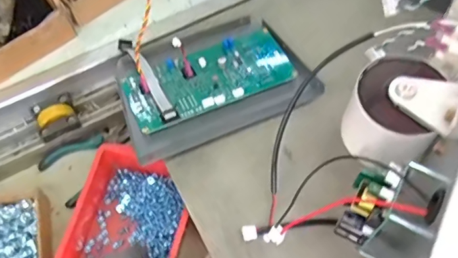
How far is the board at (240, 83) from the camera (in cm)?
55.9
